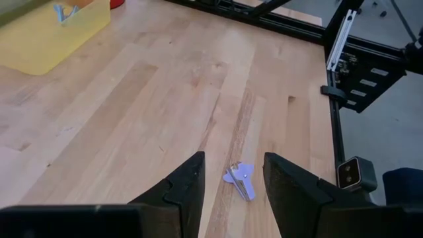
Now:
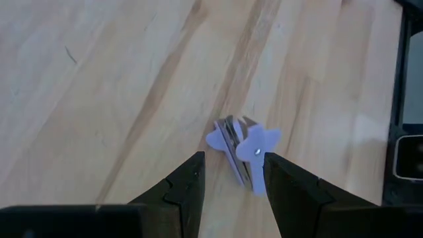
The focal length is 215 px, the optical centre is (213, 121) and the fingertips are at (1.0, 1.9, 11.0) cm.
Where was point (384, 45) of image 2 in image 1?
[321, 118]
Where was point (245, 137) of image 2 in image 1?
[238, 168]
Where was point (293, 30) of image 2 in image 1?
[262, 121]
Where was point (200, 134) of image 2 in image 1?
[220, 176]
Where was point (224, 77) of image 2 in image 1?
[228, 148]
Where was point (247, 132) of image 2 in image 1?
[237, 166]
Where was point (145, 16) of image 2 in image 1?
[189, 127]
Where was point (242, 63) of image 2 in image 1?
[236, 140]
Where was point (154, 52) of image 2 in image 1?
[194, 142]
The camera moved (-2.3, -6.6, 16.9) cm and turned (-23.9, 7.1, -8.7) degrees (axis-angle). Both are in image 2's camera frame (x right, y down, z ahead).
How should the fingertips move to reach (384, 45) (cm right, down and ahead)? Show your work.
Same point in image 1: (321, 118)
Lens distortion: small
With the camera's turn undone = (321, 118) rotated by (23.9, -7.1, 8.7) degrees = (302, 41)
Shift in x = 302 - 384 = -82 px
Pixels from centre = 302 - 213 = 89 px
Depth = (focal length * move right - pixels from centre * move ahead) / shift = (215 * (-2.3) - 89 * 16.9) / (-82) = (-494.5 - 1504.1) / (-82) = -1998.6 / (-82) = 24.4 cm
Right of the camera ~ 19.7 cm
Down from the camera ~ -8.6 cm
From the fingertips = (right, down, depth) - fingertips = (19.7, -8.6, 24.4) - (1.0, 1.9, 11.0) = (18.7, -10.5, 13.4) cm
Is that point where the fingertips would close? no
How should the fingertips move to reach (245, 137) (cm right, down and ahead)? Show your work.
Same point in image 1: (238, 168)
Lens distortion: small
With the camera's turn undone = (238, 168) rotated by (23.9, -7.1, 8.7) degrees = (210, 78)
Shift in y = 78 - 137 = -59 px
Pixels from centre = 78 - 121 = -43 px
Depth = (focal length * move down - pixels from centre * move ahead) / shift = (215 * (-6.6) - (-43) * 16.9) / (-59) = (-1419 - (-726.7)) / (-59) = -692.3 / (-59) = 11.7 cm
Right of the camera = (x - centre x) * depth / focal length = (245 - 213) * 11.7 / 215 = 1.7 cm
Down from the camera = (y - centre y) * depth / focal length = (137 - 121) * 11.7 / 215 = 0.9 cm
From the fingertips = (right, down, depth) - fingertips = (1.7, 0.9, 11.7) - (1.0, 1.9, 11.0) = (0.7, -1.0, 0.7) cm
Is that point where the fingertips would close? maybe
